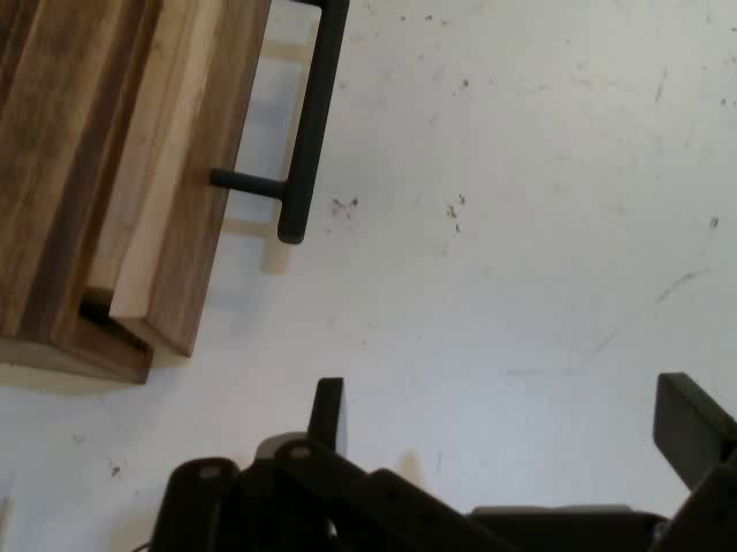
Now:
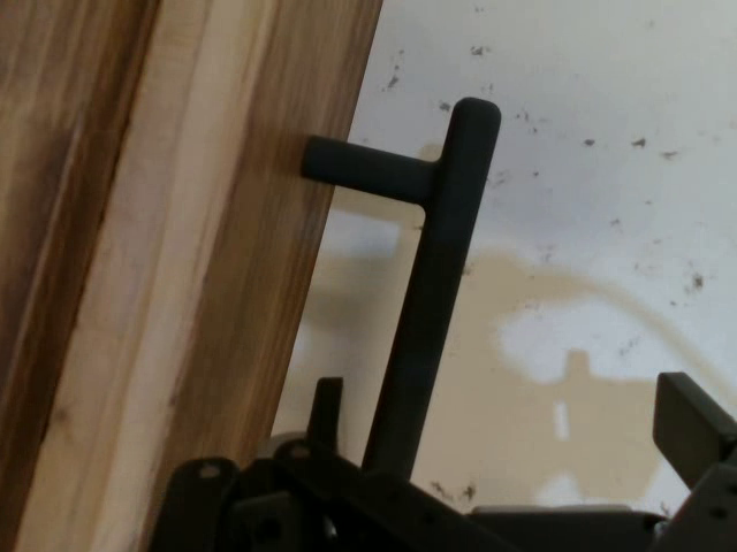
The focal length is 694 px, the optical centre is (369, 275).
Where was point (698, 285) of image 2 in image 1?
[466, 85]
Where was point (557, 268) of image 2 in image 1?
[393, 82]
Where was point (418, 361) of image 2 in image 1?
[324, 70]
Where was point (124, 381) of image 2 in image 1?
[190, 26]
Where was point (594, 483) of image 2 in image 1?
[423, 189]
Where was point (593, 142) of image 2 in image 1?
[405, 18]
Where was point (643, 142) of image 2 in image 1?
[430, 18]
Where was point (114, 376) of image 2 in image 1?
[185, 24]
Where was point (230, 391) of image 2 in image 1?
[226, 83]
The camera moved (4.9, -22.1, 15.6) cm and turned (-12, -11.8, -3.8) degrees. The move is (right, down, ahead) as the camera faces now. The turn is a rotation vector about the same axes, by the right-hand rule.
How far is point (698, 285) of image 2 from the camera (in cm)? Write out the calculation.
In image 1: (466, 85)
Lens distortion: small
Corrected for the turn = (466, 85) rotated by (12, 11.8, 3.8) degrees = (654, -87)
Disparity in y = -87 - 285 = -372 px
Pixels from centre = -87 - 275 = -362 px
Depth = (focal length * move down - pixels from centre * move ahead) / disparity = (694 * (-22.1) - (-362) * 15.6) / (-372) = (-15337.4 - (-5647.2)) / (-372) = -9690.2 / (-372) = 26.0 cm
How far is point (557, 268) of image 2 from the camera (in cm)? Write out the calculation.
In image 1: (393, 82)
Lens distortion: small
Corrected for the turn = (393, 82) rotated by (12, 11.8, 3.8) degrees = (568, -89)
Disparity in y = -89 - 268 = -357 px
Pixels from centre = -89 - 275 = -364 px
Depth = (focal length * move down - pixels from centre * move ahead) / disparity = (694 * (-22.1) - (-364) * 15.6) / (-357) = (-15337.4 - (-5678.4)) / (-357) = -9659 / (-357) = 27.1 cm
